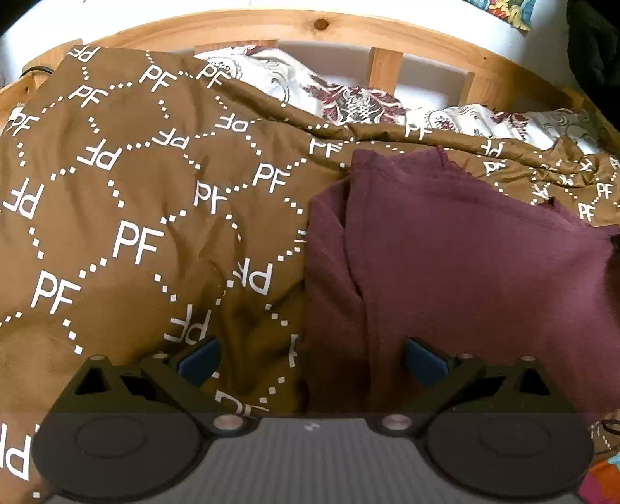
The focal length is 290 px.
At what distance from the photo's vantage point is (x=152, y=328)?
148mm

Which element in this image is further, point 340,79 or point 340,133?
point 340,79

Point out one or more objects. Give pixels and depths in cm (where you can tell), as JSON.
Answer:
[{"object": "brown blanket", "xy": [135, 193], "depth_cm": 17.1}, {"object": "floral pillow", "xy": [348, 101], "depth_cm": 34.7}, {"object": "wooden headboard", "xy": [271, 27], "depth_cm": 28.5}, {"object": "maroon garment", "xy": [465, 271]}]

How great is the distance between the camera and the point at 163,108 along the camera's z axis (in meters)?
0.209

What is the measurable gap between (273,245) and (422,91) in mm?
420

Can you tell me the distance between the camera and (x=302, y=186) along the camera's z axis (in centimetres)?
25.9

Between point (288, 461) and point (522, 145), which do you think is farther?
point (522, 145)

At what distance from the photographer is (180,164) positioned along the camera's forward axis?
7.88 inches

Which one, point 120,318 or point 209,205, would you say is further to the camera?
point 209,205

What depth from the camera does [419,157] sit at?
248 millimetres

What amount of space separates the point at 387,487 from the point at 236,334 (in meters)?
0.149

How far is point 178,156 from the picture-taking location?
202mm

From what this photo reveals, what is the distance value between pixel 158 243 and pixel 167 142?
0.098 meters

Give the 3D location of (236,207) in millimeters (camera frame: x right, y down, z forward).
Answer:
(-60, -50, 220)

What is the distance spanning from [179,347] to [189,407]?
10.5 centimetres

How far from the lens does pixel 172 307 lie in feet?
0.531

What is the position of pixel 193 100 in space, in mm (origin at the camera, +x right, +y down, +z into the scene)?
(-117, -166, 230)

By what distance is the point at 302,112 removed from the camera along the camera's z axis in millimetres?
280
